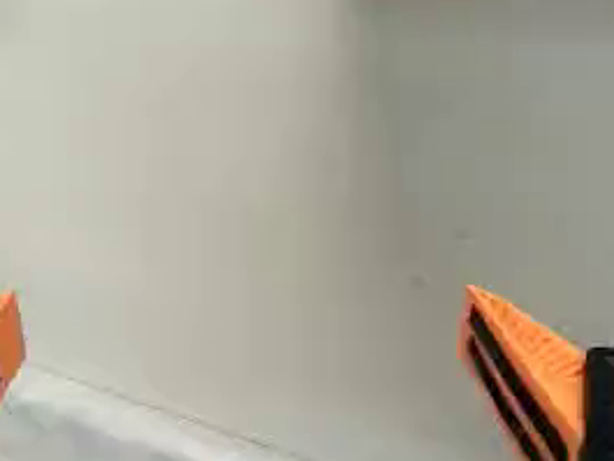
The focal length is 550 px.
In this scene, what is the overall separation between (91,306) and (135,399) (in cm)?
8.8

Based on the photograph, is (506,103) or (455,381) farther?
(455,381)

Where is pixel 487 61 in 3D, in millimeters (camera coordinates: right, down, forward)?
(95, -91, 303)

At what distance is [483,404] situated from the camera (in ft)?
1.262

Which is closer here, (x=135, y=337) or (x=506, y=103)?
(x=506, y=103)

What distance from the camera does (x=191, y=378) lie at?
1.432 feet

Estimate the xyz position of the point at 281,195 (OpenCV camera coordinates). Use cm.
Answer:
(-1.8, -2.3, 35.9)

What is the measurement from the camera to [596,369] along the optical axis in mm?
139

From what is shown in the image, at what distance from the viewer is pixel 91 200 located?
1.297ft

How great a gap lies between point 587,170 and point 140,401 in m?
0.366

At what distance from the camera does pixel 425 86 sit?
31.4 centimetres

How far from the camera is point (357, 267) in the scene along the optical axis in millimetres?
366

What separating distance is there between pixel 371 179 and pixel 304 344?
13.1 cm

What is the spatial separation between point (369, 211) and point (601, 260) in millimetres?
128

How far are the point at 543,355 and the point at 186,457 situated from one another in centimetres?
35.2

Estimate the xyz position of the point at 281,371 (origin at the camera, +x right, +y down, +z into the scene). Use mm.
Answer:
(-20, 101, 412)

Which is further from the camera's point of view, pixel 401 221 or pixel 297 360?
pixel 297 360

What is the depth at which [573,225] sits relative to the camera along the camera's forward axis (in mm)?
327

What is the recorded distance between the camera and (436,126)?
32.1cm

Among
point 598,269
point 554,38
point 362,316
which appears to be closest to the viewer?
point 554,38

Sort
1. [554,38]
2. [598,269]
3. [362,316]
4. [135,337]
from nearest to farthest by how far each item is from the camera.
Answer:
[554,38] < [598,269] < [362,316] < [135,337]

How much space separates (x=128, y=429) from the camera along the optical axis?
0.444 m

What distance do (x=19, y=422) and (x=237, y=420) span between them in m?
0.194
